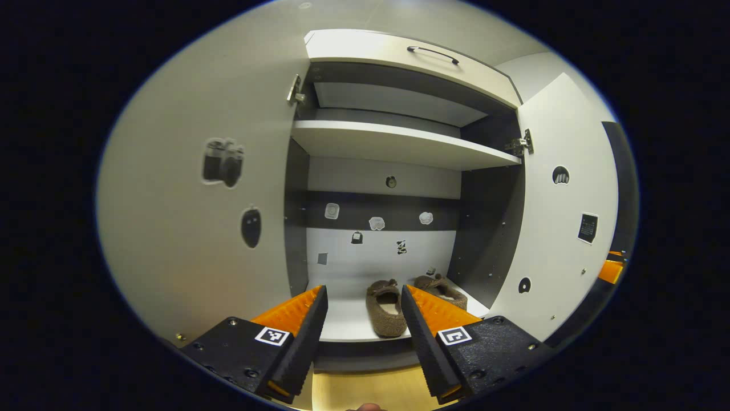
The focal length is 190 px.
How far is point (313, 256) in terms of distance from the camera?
1.693ft

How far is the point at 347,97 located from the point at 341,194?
0.995 ft

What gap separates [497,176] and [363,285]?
1.805ft

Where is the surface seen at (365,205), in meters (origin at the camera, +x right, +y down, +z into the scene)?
(-0.002, -0.012, 0.512)

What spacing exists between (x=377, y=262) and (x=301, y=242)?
0.245 metres

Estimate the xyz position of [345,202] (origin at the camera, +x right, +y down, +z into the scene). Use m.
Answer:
(-0.057, -0.020, 0.502)

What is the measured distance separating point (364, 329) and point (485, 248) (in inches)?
15.99

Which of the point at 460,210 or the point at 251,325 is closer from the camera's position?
the point at 251,325

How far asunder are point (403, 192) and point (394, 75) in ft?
1.176

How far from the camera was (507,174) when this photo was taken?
353 mm

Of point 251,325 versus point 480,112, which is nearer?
point 251,325

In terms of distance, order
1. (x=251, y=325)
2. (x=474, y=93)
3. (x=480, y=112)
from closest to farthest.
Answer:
(x=251, y=325) → (x=474, y=93) → (x=480, y=112)

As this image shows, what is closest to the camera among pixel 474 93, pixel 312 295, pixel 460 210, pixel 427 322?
pixel 427 322

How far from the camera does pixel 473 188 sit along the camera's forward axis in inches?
19.40

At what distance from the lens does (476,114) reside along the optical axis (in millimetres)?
381

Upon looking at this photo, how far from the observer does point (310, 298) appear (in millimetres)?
122

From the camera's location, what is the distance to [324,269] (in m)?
0.528

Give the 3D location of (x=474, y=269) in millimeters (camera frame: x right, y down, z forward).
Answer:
(332, 207, 459)

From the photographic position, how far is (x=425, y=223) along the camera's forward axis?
0.547 metres

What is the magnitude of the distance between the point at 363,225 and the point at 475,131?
1.574ft

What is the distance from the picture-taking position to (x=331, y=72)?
25.7cm

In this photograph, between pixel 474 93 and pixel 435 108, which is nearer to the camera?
pixel 474 93

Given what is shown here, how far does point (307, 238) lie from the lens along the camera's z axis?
505mm
